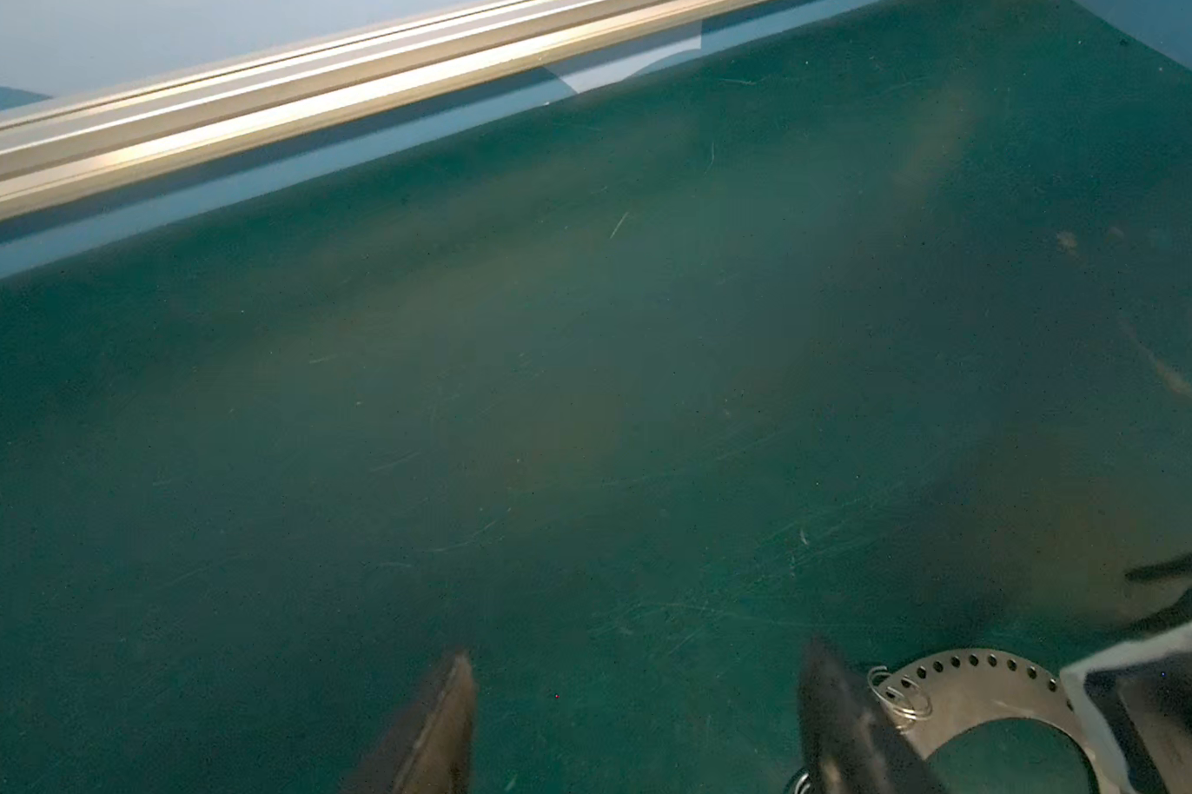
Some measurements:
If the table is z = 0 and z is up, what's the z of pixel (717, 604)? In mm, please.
Pixel (717, 604) is 0 mm above the table.
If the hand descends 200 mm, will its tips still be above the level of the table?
No
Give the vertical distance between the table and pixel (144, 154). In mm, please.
Measured up from the table, pixel (144, 154) is at 66 mm.
